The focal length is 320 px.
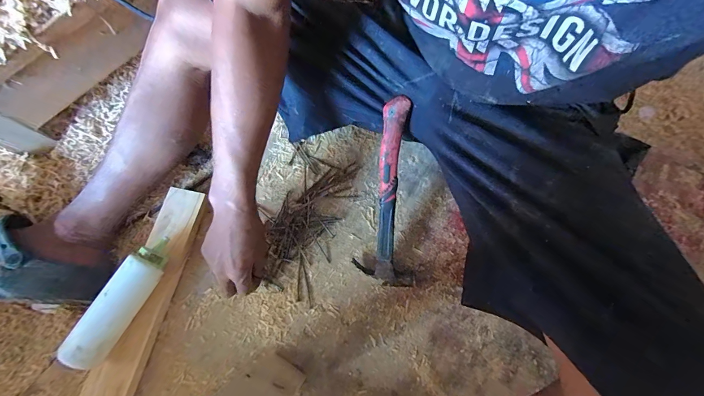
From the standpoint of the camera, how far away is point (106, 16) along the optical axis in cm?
47.6

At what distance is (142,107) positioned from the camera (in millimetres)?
468

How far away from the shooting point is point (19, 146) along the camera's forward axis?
50.5cm

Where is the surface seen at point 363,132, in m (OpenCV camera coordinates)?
(0.022, -0.122, 0.586)

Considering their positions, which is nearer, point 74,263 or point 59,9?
point 59,9

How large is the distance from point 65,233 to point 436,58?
570 mm

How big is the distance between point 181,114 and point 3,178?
1.025 feet

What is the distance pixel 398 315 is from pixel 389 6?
464 mm

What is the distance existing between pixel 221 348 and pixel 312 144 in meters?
0.36

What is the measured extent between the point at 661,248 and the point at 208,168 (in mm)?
620

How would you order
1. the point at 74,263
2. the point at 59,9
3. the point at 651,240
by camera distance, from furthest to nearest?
1. the point at 74,263
2. the point at 59,9
3. the point at 651,240

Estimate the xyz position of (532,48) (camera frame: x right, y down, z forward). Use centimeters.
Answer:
(13.8, -11.4, 24.1)

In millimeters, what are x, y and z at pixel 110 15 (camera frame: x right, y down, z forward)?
(-366, -276, 480)

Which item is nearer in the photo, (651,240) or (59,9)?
(651,240)

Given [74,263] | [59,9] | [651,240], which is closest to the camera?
[651,240]

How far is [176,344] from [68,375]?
0.498 ft

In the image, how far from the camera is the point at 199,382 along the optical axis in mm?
461

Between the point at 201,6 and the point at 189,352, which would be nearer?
the point at 201,6

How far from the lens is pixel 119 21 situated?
49.9 cm

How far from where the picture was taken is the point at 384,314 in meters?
0.50

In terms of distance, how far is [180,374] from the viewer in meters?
0.47

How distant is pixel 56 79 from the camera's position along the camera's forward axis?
0.47m

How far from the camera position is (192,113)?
1.619ft
